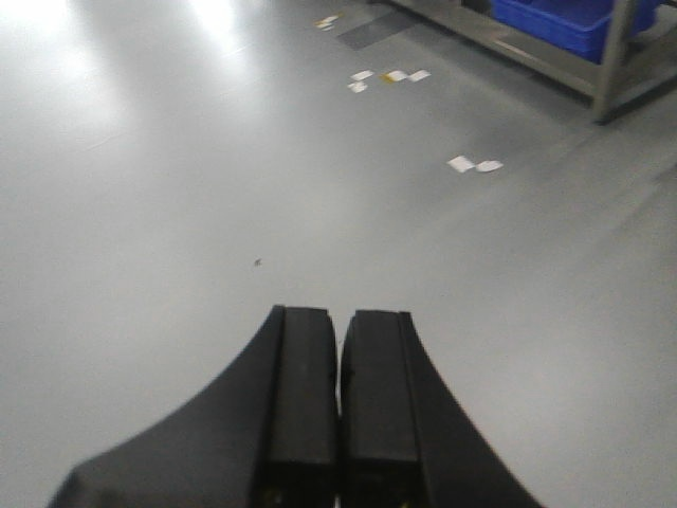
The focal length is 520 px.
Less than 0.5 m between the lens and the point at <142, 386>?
Nope
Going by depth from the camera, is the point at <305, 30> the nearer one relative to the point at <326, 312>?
Nope
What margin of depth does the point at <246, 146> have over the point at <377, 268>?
0.39 m
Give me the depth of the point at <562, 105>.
1.62 m
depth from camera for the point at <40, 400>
1.22 m
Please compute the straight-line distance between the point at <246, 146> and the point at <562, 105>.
1.00 m
